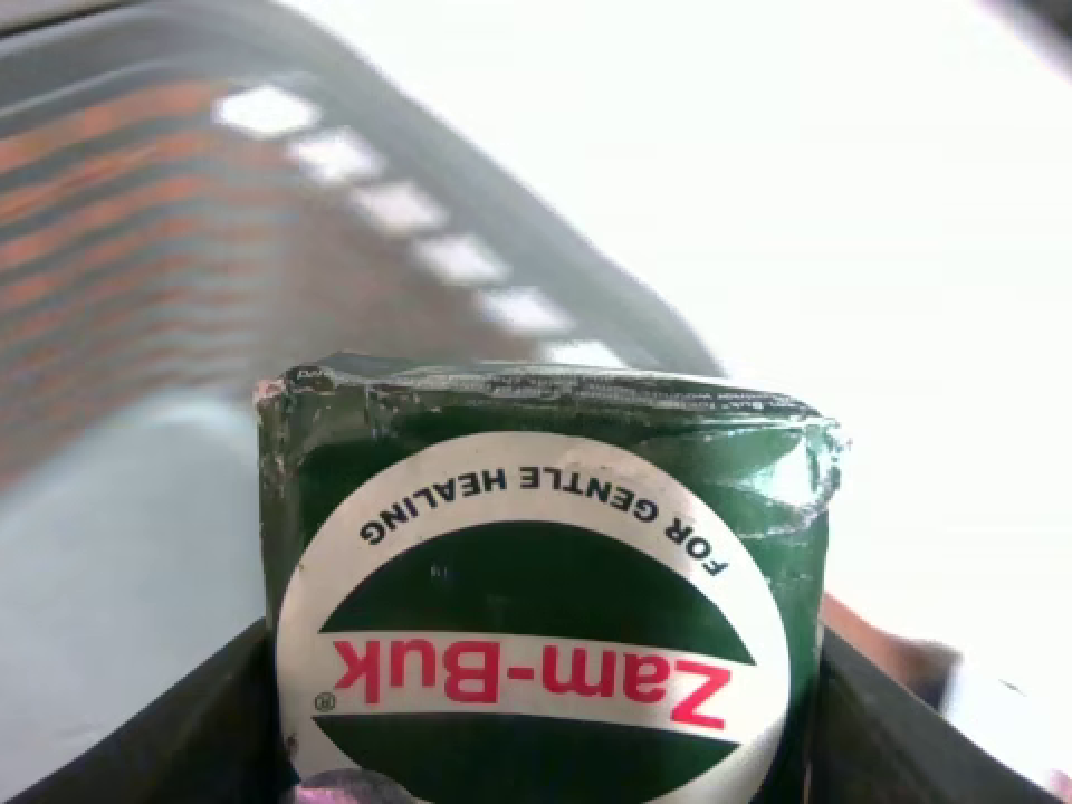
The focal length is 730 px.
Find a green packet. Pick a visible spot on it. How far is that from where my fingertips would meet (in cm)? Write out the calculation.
Where the fingertips would meet: pixel (511, 659), depth ≈ 9.5 cm
Green packet: pixel (546, 523), depth ≈ 7.5 cm
Ahead = object depth - fingertip depth = 7.5 - 9.5 = -2.0 cm
Right of the fingertips ≈ 0.4 cm
Down from the fingertips ≈ -2.1 cm
Total distance = √(ahead² + right² + down²) = √((-2.0)² + 0.4² + (-2.1)²) = 2.9 cm
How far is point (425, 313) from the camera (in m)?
0.347
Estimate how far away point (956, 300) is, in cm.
45.4
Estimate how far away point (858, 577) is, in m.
0.627
